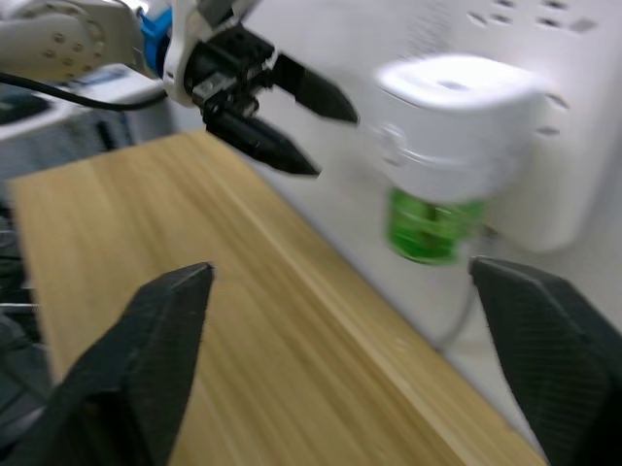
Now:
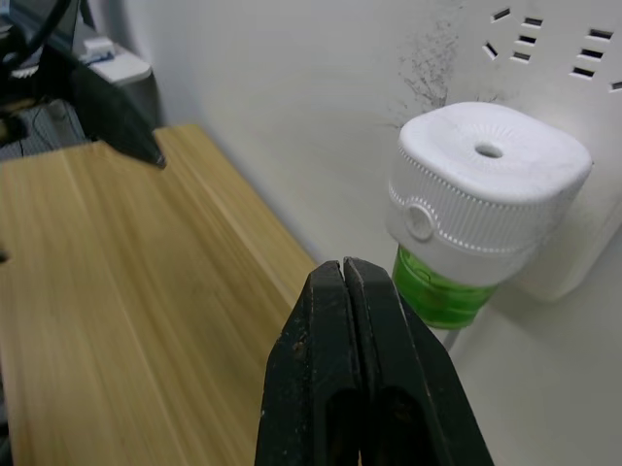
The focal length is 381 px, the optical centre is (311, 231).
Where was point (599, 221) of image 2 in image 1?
[578, 155]
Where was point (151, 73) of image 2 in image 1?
[162, 90]
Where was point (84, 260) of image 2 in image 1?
[114, 256]
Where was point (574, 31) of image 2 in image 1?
out of view
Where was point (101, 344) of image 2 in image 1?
hidden
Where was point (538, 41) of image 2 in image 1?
[512, 3]
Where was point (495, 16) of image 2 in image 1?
out of view
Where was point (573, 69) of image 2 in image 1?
[543, 23]
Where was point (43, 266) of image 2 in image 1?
[78, 263]
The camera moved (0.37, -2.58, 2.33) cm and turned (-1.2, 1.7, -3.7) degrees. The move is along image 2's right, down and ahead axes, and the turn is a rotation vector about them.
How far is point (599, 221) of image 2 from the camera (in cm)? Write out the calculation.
In image 1: (578, 155)
Lens distortion: small
Without the rotation = (578, 155) rotated by (1.2, -1.7, 3.7) degrees = (567, 165)
Parallax in y = 165 - 221 = -56 px
Pixels from centre = 165 - 231 = -66 px
Depth = (focal length × move down - pixels from centre × move ahead) / parallax = (381 × (-2.58) - (-66) × 2.33) / (-56) = (-982.98 - (-153.78)) / (-56) = -829.2 / (-56) = 14.8 cm
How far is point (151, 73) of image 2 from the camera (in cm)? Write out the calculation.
In image 1: (162, 90)
Lens distortion: small
Without the rotation = (162, 90) rotated by (1.2, -1.7, 3.7) degrees = (157, 69)
Parallax in x = 157 - 151 = 6 px, too small to triangulate
Depth by eye ≈ 79.9 cm
